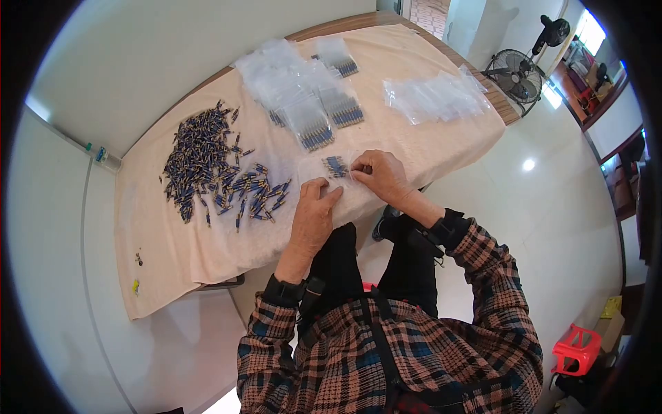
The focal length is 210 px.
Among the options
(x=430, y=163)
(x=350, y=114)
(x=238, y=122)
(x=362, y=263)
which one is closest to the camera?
(x=430, y=163)

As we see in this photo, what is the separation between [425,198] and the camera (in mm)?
327

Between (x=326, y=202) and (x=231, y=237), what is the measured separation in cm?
21.7

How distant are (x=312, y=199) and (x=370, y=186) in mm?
102

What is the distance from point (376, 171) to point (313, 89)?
25.2cm

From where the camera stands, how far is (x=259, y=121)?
469mm

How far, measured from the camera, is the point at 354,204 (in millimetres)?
391

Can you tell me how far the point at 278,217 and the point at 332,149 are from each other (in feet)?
0.571

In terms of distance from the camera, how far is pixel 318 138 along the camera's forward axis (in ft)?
1.391

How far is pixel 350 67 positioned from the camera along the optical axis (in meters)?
0.470

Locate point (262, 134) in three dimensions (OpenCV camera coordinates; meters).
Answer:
(-0.161, -0.180, 0.456)

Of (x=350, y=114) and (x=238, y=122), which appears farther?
(x=238, y=122)

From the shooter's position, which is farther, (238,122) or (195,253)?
(238,122)

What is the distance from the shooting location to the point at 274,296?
1.086 feet

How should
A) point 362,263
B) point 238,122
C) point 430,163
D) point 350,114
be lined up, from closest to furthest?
point 430,163 < point 350,114 < point 238,122 < point 362,263

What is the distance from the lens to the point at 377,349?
22.1 centimetres

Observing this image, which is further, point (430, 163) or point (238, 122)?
point (238, 122)

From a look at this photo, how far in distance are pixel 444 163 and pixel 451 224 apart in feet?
0.541

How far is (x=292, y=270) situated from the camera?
0.340 m

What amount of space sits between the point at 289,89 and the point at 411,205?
34.9cm

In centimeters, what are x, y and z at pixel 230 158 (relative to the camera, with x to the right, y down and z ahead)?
(-23.8, -12.4, 45.2)

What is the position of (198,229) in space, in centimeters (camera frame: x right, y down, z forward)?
(-30.3, 4.3, 41.7)

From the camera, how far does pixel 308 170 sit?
41.5 cm
